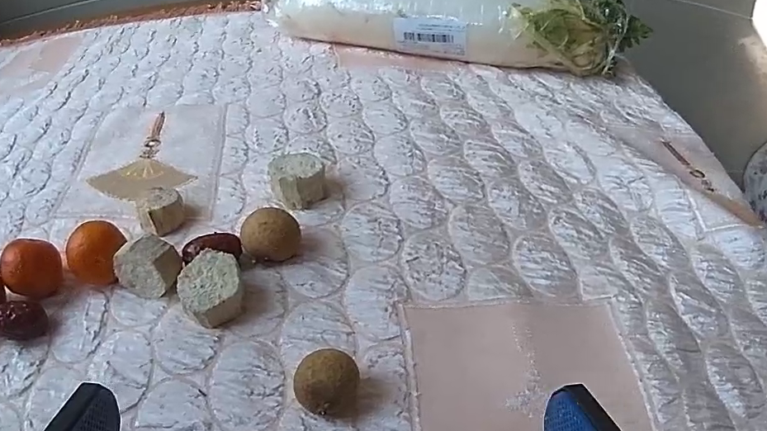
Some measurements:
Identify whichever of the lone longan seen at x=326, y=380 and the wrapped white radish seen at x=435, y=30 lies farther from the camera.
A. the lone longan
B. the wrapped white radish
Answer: B.
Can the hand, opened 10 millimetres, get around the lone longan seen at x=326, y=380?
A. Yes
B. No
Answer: B.
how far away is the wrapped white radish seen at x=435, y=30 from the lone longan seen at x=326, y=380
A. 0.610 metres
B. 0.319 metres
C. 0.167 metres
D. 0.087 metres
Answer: B.
